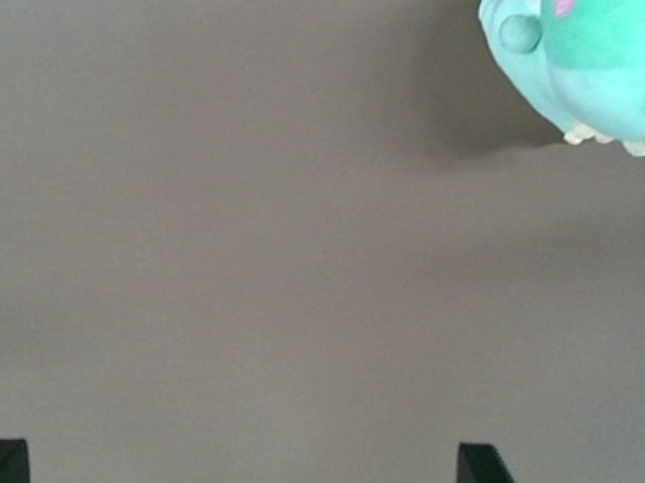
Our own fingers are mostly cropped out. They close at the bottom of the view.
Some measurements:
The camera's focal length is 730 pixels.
Estimate the straight-line distance from the gripper tips to the green plush dinosaur at (623, 25). (Unit: inches) No need to be exact.
about 13 in
